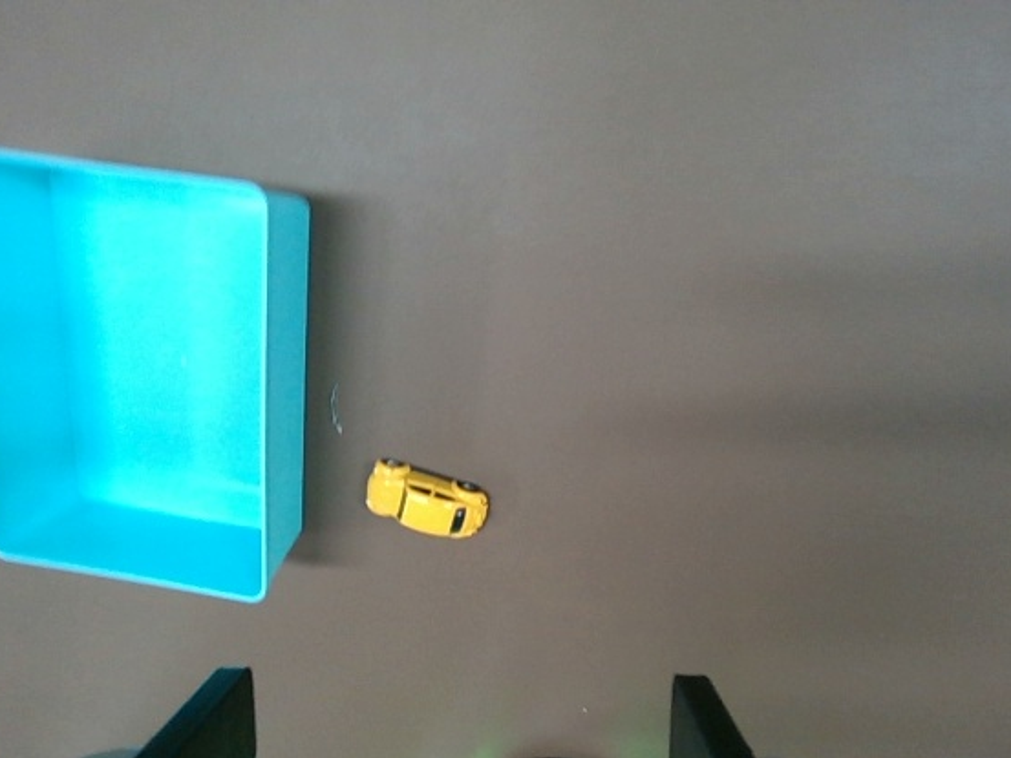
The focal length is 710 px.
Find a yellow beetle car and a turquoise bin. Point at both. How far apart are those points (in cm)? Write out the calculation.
Yellow beetle car: pixel (432, 503), depth ≈ 59.7 cm
Turquoise bin: pixel (130, 300), depth ≈ 60.1 cm
Offset in the image plane ≈ 31.1 cm
Depth offset = 60.1 - 59.7 = 0.4 cm
Distance = √(offset in the image plane² + depth offset²) = √(31.1² + 0.4²) = 31.1 cm
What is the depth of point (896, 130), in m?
0.50
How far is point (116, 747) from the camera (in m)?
0.78
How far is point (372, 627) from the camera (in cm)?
68.7
